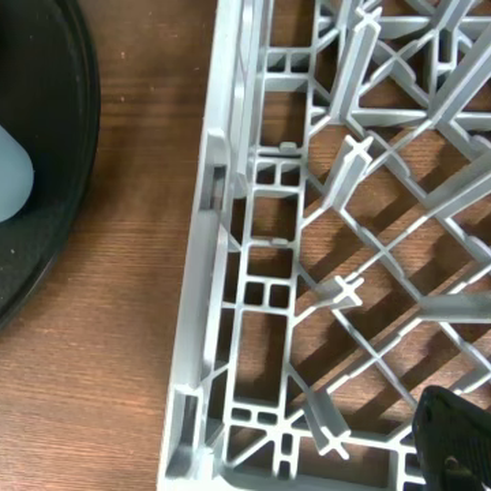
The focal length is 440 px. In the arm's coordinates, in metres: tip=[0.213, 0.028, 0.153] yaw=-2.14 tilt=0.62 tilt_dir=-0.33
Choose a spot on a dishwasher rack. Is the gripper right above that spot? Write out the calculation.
Dishwasher rack: at (418, 205)
Going straight down, the gripper lands at: (244, 353)
Error right in the image ~ 0.098 m
Error up in the image ~ 0.083 m
Image right, in the arm's axes = (cos(yaw), sin(yaw)) = (cos(-2.14), sin(-2.14)) = (-0.539, -0.842)
Image up, in the arm's axes = (-sin(yaw), cos(yaw)) = (0.842, -0.539)
Move = error right * image right + error up * image up = 0.098 * (-0.539, -0.842) + 0.083 * (0.842, -0.539) = (0.017, -0.127) m
Goal = tip + move = (0.213, 0.028) + (0.017, -0.127) = (0.230, -0.099) m
Distance to move = sqrt(0.017**2 + (-0.127)**2) = 0.128 m
Lined up (within 0.02 m)? 0.128 >= 0.02, so no
